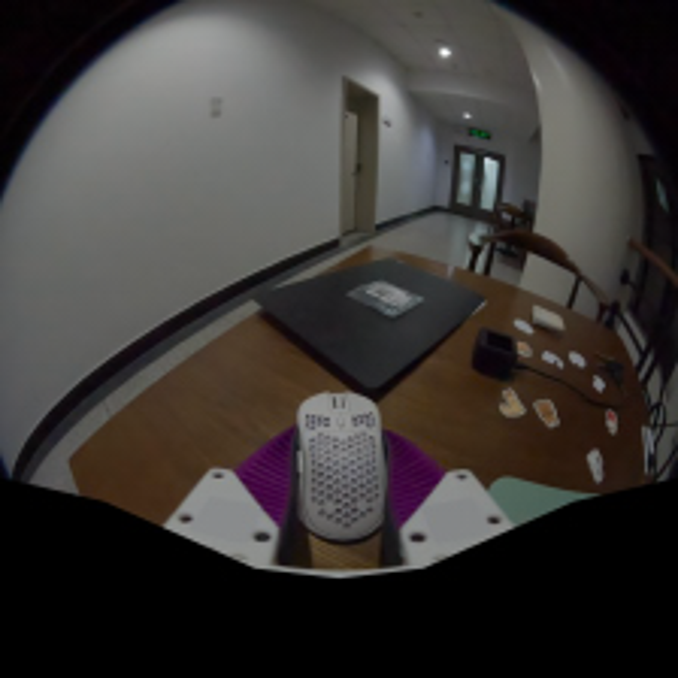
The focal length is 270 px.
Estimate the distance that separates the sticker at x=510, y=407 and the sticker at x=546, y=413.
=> 5.3 cm
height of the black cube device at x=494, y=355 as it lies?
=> 3.2 cm
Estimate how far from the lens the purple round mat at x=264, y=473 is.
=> 10.1 cm
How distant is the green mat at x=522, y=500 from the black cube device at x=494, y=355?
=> 16.3 cm
